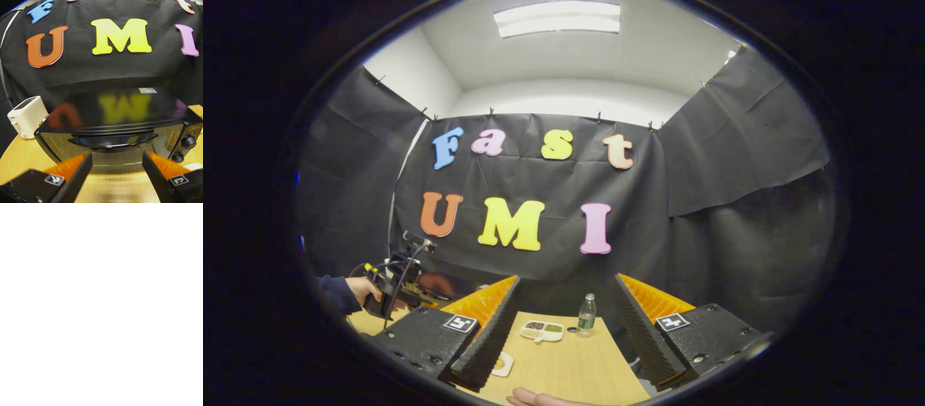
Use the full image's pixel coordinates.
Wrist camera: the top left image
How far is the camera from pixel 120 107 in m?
0.207

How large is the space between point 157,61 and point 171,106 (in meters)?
0.470

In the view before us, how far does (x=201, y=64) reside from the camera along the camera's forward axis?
1.480 feet

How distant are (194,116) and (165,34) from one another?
2.026 ft

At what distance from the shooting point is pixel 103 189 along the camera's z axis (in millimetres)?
175

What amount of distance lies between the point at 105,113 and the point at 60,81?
49.8 centimetres

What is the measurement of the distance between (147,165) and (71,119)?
0.492ft

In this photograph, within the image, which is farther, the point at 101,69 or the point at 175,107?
the point at 101,69

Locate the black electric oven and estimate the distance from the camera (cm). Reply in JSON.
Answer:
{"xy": [121, 113], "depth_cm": 18.3}

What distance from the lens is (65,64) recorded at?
554 millimetres

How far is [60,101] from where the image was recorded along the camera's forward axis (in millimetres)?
640

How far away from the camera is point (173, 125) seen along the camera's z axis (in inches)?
5.17

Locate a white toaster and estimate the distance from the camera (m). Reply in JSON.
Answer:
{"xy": [27, 116], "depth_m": 0.368}

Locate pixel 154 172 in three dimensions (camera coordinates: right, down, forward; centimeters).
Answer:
(5.1, 8.3, 7.8)

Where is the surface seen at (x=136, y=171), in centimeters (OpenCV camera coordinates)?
(8.2, 20.3, 20.9)

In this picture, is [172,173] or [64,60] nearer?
[172,173]

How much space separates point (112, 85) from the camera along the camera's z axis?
587 mm

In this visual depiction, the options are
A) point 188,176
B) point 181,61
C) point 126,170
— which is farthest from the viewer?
point 181,61

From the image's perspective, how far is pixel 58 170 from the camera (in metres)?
0.084
